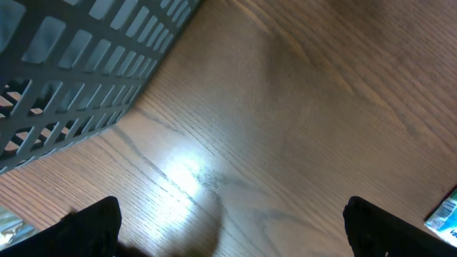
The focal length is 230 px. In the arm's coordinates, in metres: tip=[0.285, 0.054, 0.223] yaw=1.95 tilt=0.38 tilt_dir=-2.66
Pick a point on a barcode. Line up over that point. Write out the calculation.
Barcode: at (441, 213)
Spot straight below the gripper: (236, 139)
Gap right in the image: about 0.275 m
Gap up in the image: about -0.092 m
Image right, in the arm's axes = (cos(yaw), sin(yaw)) = (cos(1.95), sin(1.95)) = (-0.370, 0.929)
Image up, in the arm's axes = (-sin(yaw), cos(yaw)) = (-0.929, -0.370)
Move = gap right * image right + gap up * image up = 0.275 * (-0.370, 0.929) + (-0.092) * (-0.929, -0.370) = (-0.016, 0.290) m
Target = tip + move = (0.285, 0.054) + (-0.016, 0.290) = (0.269, 0.344) m
Distance to move = sqrt((-0.016)^2 + 0.290^2) = 0.290 m
Lined up before moving (within 0.02 m)? 0.290 >= 0.02, so no
